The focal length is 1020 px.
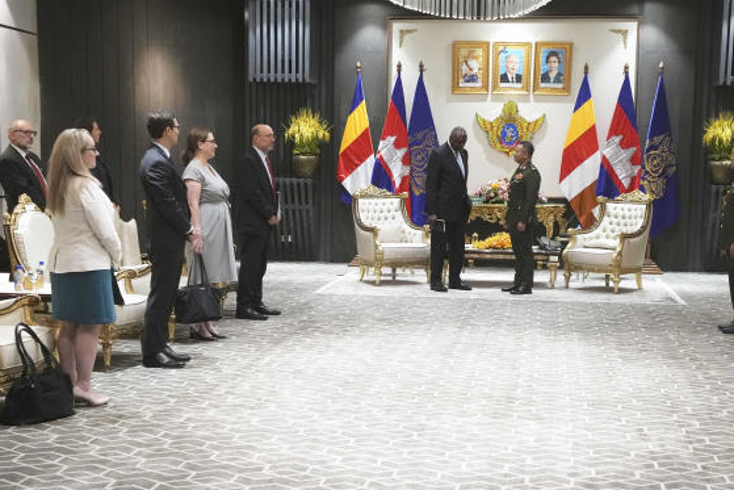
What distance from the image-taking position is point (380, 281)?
12757mm

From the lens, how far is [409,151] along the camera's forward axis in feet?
50.1

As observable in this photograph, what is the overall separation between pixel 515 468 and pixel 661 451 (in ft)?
2.85

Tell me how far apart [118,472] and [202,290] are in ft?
10.8

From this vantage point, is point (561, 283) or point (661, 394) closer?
point (661, 394)

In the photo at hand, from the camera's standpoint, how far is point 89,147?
5.76m

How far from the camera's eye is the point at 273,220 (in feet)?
30.4

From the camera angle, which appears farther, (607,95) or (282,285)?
(607,95)

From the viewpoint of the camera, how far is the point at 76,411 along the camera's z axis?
19.3 ft

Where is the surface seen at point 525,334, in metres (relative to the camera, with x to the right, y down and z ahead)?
(1.40, 0.79, 8.87)

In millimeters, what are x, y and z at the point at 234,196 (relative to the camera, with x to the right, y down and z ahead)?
(-1190, -431, 9224)

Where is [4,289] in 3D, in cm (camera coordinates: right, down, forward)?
(-231, 29, 653)

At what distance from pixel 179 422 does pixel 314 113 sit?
34.2 ft

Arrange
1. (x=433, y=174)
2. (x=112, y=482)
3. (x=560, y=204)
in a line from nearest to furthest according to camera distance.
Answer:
(x=112, y=482) → (x=433, y=174) → (x=560, y=204)

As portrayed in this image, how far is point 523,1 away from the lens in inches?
367

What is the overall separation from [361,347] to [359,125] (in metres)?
7.43

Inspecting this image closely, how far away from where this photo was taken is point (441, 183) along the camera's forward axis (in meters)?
11.9

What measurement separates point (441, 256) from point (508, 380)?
5295mm

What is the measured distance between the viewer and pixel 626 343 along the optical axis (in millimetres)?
8411

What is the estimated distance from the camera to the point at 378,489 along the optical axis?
4.48m

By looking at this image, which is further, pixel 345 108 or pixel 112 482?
pixel 345 108

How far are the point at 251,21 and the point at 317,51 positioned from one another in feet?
3.51

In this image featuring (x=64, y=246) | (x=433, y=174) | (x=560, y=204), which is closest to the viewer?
(x=64, y=246)
